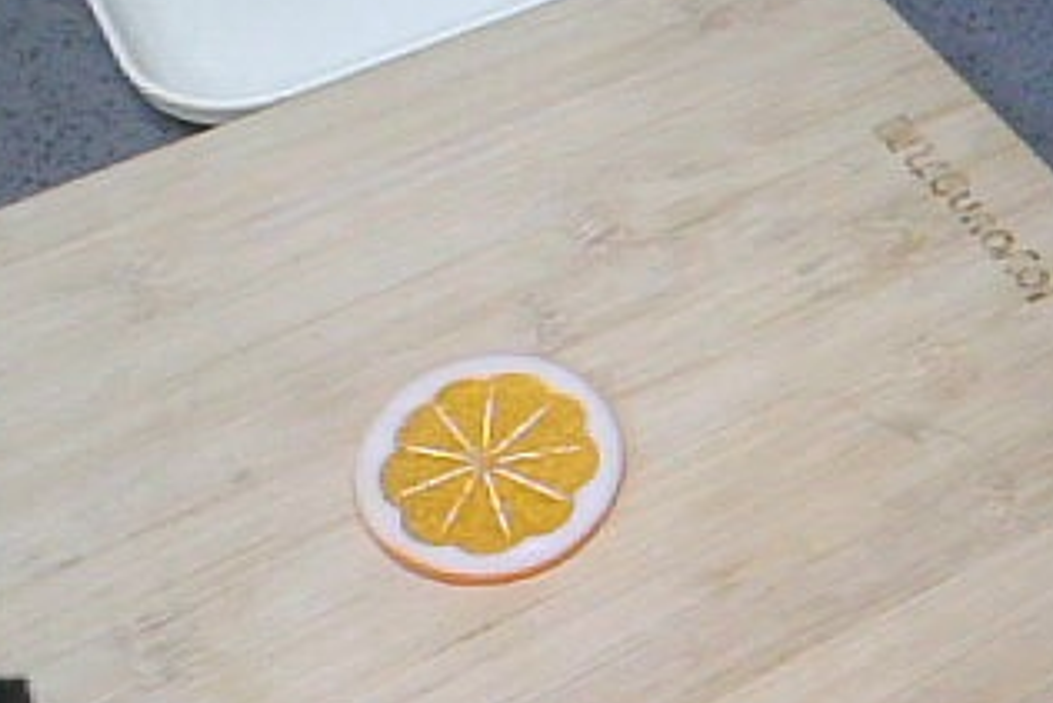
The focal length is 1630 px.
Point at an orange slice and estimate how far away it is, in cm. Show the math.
Location: (494, 458)
Opposite edges: (358, 468), (621, 468)
Apparent size = 621 - 358 = 263 px
Real size: about 5.6 cm
Distance from the camera = focal length * real size / apparent size = 1630 * 5.6 / 263 = 34.7 cm
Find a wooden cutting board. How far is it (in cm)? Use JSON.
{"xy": [954, 484], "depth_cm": 34.8}
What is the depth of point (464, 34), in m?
0.43
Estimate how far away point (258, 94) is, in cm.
43.9
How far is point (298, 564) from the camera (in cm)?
34.0
